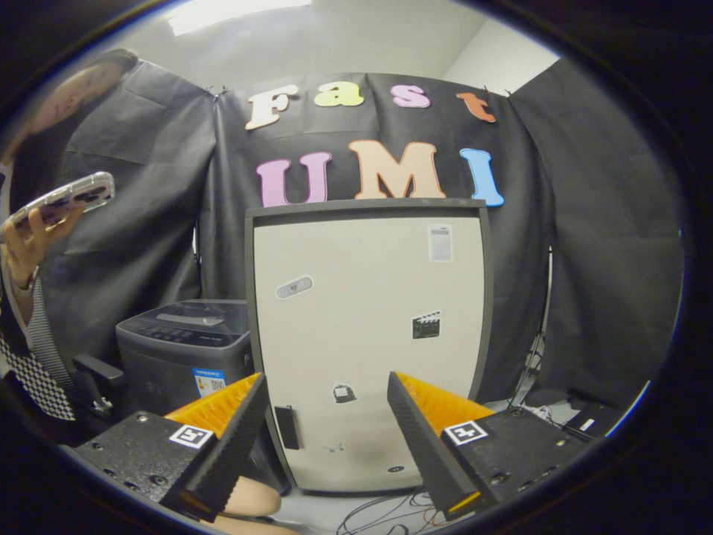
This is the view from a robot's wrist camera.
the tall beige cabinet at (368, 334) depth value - 33.5 centimeters
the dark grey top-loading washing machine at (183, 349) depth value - 33.9 centimeters
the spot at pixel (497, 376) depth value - 83.4 centimeters
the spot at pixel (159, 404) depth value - 34.0 centimeters
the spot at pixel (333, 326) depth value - 33.4 centimeters
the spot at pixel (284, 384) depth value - 33.0 centimeters
